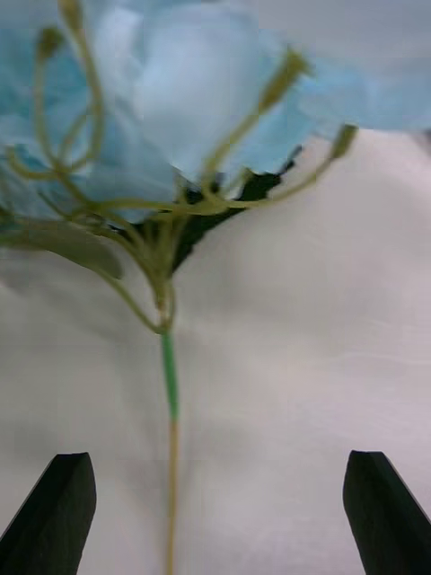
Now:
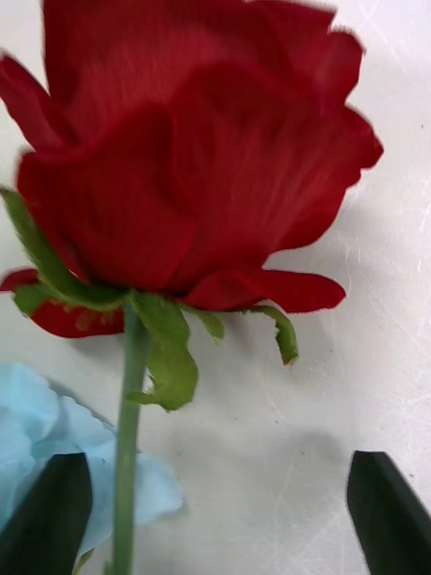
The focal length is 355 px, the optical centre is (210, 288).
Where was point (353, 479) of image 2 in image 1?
on the gripper
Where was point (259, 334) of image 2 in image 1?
out of view
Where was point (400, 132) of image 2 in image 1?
out of view
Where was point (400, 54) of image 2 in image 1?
out of view
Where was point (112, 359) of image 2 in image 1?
out of view
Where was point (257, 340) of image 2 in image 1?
out of view
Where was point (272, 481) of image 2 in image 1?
out of view
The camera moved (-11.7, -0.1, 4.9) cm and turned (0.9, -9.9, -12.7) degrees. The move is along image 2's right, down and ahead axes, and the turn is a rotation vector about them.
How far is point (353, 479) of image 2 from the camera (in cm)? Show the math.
Same point in image 1: it moves with the camera, so can't triangulate
Estimated depth ~ 9.8 cm
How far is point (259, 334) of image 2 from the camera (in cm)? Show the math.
Same point in image 1: out of view, so can't triangulate
Estimated depth ~ 11.5 cm
